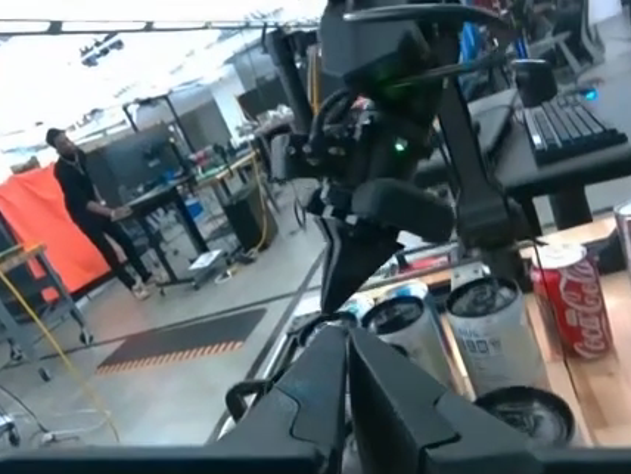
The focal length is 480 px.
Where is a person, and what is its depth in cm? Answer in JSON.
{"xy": [86, 186], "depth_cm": 433.2}
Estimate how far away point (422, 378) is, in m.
0.078
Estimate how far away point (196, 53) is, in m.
5.180
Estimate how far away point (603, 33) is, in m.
3.966
